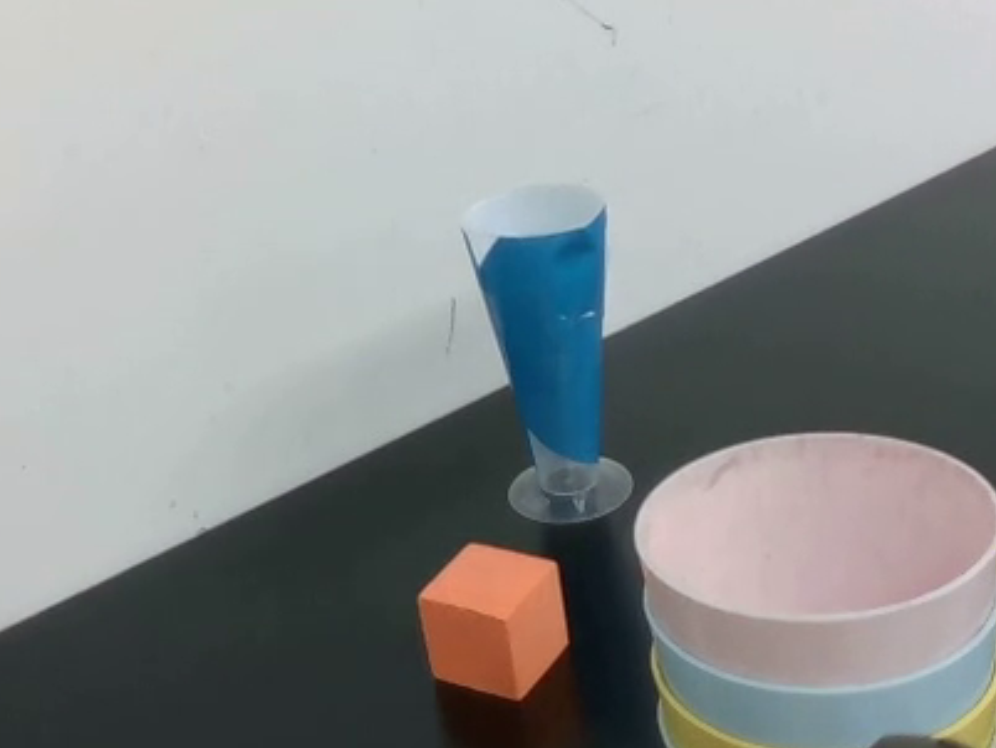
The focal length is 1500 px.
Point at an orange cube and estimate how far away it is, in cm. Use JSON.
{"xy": [491, 617], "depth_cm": 49.4}
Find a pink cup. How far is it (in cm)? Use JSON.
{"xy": [811, 558], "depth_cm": 36.1}
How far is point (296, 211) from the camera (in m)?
0.617
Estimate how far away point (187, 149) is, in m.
0.581
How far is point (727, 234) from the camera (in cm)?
76.2
